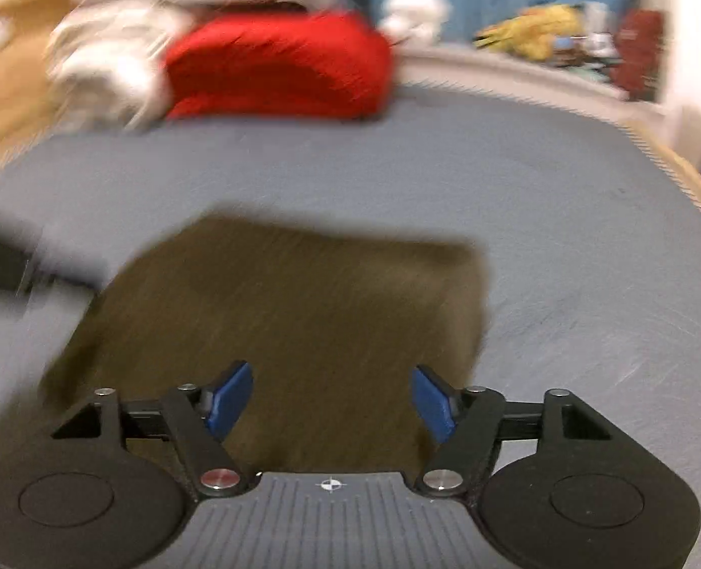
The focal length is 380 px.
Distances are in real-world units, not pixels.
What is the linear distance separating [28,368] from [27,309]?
11.7cm

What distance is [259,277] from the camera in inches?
11.73

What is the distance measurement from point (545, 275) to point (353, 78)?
57.7 cm

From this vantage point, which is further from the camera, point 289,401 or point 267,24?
point 267,24

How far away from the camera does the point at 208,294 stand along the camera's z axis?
283 mm

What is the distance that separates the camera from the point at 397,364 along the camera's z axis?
0.750ft

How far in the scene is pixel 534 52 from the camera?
106.4 cm

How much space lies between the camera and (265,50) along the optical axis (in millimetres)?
687

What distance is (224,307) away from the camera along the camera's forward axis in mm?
276

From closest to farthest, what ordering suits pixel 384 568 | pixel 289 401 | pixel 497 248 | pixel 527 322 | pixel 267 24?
1. pixel 384 568
2. pixel 289 401
3. pixel 527 322
4. pixel 497 248
5. pixel 267 24

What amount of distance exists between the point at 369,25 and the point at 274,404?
3.123ft

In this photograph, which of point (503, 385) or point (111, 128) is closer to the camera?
point (503, 385)

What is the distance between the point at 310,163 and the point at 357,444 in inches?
21.49

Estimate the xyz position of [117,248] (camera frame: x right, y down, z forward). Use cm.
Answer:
(-32.2, -5.0, 44.9)

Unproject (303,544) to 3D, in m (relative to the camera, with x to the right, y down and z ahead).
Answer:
(-0.006, 0.036, 0.043)

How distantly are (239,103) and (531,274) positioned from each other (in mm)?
775

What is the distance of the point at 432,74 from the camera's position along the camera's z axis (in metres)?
1.125

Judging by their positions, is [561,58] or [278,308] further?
[561,58]

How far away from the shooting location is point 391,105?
0.950 metres

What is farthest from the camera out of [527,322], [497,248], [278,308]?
[497,248]

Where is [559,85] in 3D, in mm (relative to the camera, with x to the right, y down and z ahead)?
(723, -675, 1010)

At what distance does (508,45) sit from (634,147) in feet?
2.025

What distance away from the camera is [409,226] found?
483mm
